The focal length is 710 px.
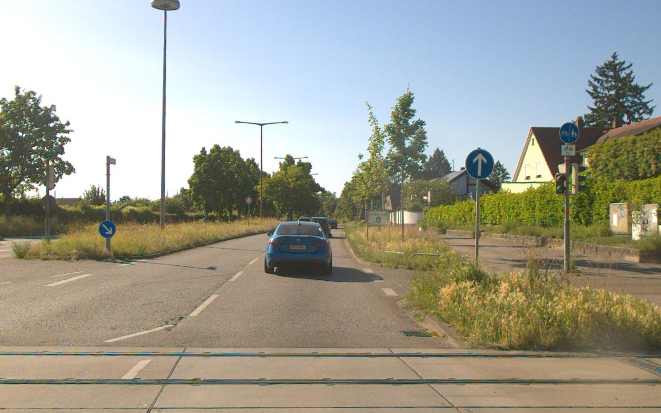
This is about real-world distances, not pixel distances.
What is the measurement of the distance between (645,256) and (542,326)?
15183 mm

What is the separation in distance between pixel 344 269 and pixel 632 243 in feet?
32.5

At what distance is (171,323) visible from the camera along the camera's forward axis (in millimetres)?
10516

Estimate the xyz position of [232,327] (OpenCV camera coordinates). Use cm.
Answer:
(-143, 169, 1026)

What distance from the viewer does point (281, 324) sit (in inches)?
422

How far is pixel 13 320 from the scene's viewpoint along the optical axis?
10.5 m

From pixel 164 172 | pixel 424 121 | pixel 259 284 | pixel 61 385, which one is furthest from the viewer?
pixel 164 172

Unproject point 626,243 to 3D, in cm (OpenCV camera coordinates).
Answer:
(1015, 121, 2471)

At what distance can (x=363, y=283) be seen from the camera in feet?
57.9

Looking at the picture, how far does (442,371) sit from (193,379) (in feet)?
8.61

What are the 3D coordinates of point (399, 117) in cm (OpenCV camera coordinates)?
(267, -328, 2750)

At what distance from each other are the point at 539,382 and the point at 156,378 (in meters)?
3.80

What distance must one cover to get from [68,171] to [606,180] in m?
48.5

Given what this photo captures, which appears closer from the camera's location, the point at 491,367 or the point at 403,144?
the point at 491,367

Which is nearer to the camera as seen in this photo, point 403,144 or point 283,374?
point 283,374

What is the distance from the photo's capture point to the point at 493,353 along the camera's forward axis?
29.0 ft

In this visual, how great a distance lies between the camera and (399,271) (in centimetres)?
2165

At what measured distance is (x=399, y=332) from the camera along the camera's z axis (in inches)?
408

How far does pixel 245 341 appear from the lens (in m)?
9.18

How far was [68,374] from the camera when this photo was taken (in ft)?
23.3

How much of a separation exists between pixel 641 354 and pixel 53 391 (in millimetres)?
6875

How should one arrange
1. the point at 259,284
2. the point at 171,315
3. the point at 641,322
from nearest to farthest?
the point at 641,322, the point at 171,315, the point at 259,284

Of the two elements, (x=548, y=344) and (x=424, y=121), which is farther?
(x=424, y=121)
